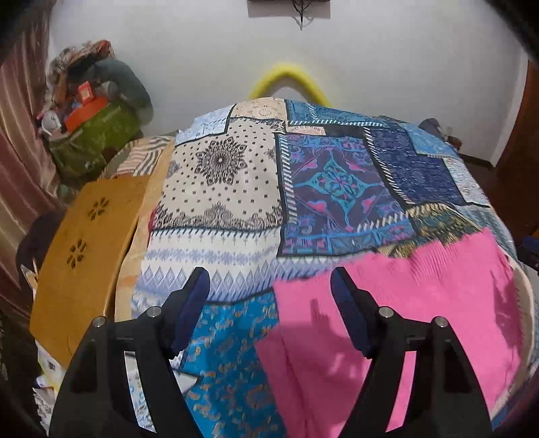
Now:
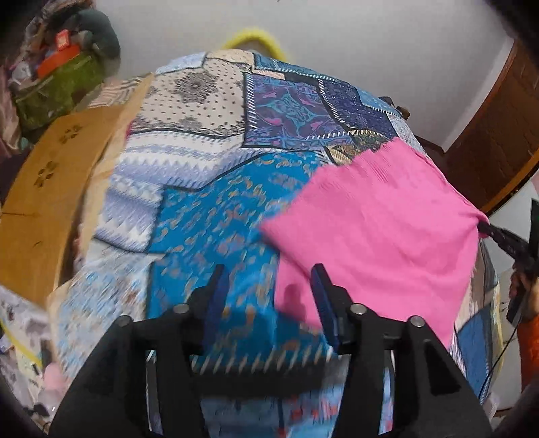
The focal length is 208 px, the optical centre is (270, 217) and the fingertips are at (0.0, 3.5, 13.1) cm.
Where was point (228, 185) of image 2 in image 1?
[262, 314]
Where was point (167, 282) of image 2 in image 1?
[199, 420]
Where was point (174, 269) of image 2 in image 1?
[204, 406]
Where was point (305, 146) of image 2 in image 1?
[356, 247]
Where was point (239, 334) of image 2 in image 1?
out of view
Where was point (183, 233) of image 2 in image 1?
[216, 357]
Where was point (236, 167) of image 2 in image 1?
[271, 289]
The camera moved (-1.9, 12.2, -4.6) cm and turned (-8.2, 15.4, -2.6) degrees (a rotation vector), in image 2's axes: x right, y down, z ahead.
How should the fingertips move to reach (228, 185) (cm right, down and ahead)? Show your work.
Same point in image 1: (262, 314)
Lens distortion: too large to triangulate
Depth ≈ 27.1 cm
Right of the camera ≈ -5.6 cm
Down from the camera ≈ -4.3 cm
Offset = (right, down, depth) - fingertips = (-5.6, -4.3, 27.1) - (0.0, 3.5, 13.1) = (-5.6, -7.8, 14.0) cm
Would the fingertips close on that exact spot? no
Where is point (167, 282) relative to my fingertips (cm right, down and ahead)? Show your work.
Same point in image 1: (199, 420)
Lens distortion: too large to triangulate
Depth ≈ 17.1 cm
Right of the camera ≈ -9.7 cm
Down from the camera ≈ 6.1 cm
Offset = (right, down, depth) - fingertips = (-9.7, 6.1, 17.1) - (0.0, 3.5, 13.1) = (-9.7, 2.6, 4.0) cm
Would the fingertips close on that exact spot? no
